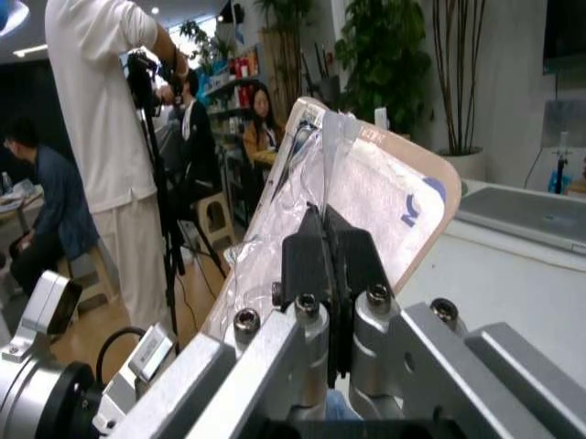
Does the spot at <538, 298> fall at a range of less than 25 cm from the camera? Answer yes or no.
No.
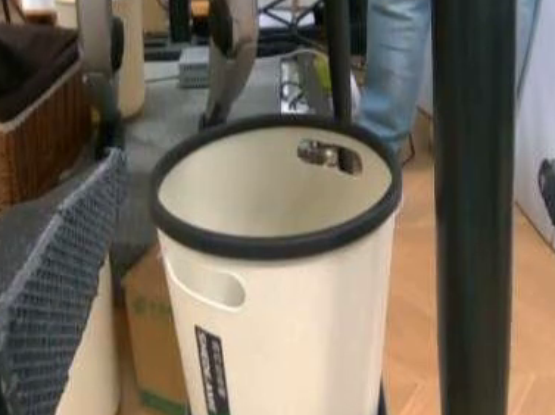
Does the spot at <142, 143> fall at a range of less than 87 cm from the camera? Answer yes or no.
No.
